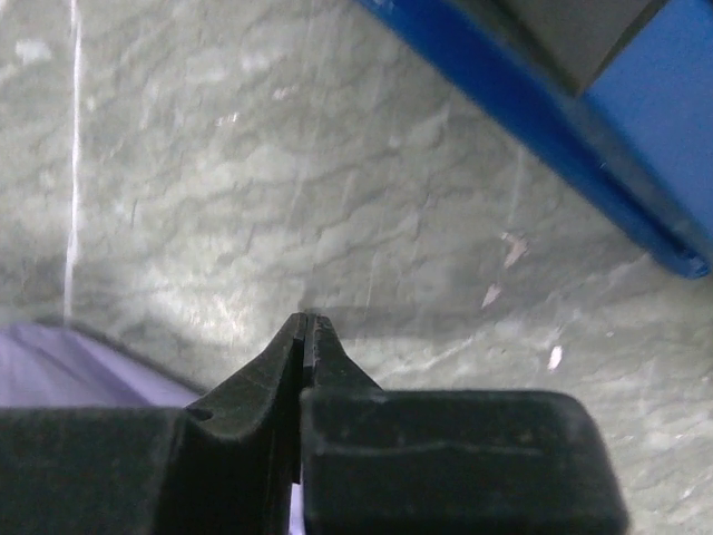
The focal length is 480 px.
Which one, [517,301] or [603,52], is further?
[517,301]

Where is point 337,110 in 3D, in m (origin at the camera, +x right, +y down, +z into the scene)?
(-0.005, -0.042, 0.129)

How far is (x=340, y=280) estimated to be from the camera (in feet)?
0.481

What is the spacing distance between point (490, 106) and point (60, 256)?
0.131m

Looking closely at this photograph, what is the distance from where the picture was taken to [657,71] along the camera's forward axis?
8.3cm

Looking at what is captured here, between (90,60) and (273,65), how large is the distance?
48 mm

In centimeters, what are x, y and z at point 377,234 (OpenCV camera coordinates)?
(0.6, -1.0, 14.2)

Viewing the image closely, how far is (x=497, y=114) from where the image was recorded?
12.5 cm

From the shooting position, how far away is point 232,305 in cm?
14.9

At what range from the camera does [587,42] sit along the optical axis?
78 mm

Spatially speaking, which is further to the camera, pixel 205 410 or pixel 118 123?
pixel 118 123

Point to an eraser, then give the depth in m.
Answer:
(672, 123), 0.088 m

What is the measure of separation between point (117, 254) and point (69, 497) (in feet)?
0.414

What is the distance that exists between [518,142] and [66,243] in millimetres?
134

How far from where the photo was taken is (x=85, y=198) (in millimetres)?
135

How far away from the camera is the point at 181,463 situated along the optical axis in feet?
0.113

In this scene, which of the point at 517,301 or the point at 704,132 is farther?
the point at 517,301

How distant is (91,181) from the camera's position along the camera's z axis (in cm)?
13.3
